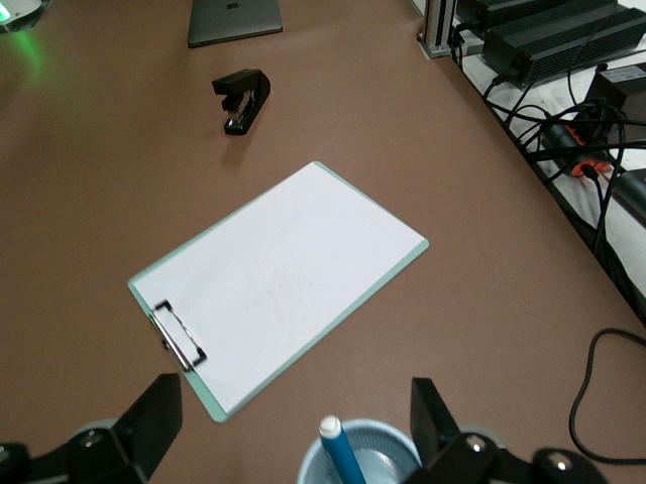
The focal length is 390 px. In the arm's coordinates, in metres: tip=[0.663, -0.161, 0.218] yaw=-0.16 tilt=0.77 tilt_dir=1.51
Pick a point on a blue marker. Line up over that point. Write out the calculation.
Blue marker: pixel (335, 441)
Spot straight below the gripper: (325, 438)
Error right in the picture ≈ 0.006 m
Error up in the picture ≈ -0.002 m
Picture right, in the arm's axes = (cos(yaw), sin(yaw)) = (cos(-0.16), sin(-0.16)) = (0.987, -0.159)
Picture up, in the arm's axes = (-sin(yaw), cos(yaw)) = (0.159, 0.987)
Move = error right × picture right + error up × picture up = 0.006 × (0.987, -0.159) + (-0.002) × (0.159, 0.987) = (0.006, -0.003) m
Target = tip + move = (0.663, -0.161) + (0.006, -0.003) = (0.669, -0.164) m
Length of the move = √(0.006² + (-0.003)²) = 0.007 m
Lined up before moving (within 0.02 m)? 0.007 < 0.02, so yes
